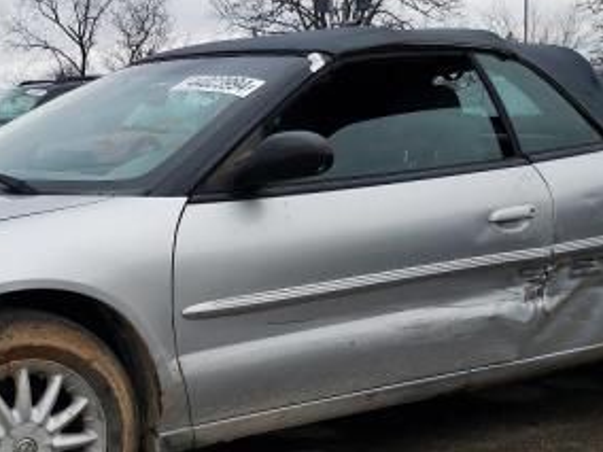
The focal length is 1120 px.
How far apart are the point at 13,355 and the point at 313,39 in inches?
63.1

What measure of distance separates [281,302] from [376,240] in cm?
39

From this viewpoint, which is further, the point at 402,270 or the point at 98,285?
the point at 402,270

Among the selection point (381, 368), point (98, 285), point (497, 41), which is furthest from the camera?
point (497, 41)

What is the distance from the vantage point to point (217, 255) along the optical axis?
313 centimetres

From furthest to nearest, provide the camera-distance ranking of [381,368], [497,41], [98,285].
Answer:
[497,41], [381,368], [98,285]

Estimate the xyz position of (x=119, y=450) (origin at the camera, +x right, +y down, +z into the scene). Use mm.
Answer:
(-491, 611, 2983)

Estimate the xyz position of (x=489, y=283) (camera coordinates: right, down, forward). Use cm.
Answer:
(61, 19, 373)

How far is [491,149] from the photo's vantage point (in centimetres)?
390

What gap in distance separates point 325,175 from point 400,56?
0.62 metres

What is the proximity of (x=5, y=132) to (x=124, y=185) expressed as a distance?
1019 millimetres

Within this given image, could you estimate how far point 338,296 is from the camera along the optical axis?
11.0 feet

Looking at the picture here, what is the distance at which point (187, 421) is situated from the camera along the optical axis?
312 centimetres

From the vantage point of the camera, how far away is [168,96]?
3.73 metres

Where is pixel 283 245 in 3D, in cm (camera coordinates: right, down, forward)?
(-5, 6, 325)

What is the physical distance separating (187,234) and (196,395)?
45 cm

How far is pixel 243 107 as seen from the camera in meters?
3.43

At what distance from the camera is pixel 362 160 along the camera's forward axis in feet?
11.7

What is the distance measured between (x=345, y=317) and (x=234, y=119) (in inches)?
26.6

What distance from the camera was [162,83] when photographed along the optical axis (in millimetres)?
3869

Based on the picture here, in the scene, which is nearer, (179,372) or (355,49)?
(179,372)

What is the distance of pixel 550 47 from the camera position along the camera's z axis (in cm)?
451
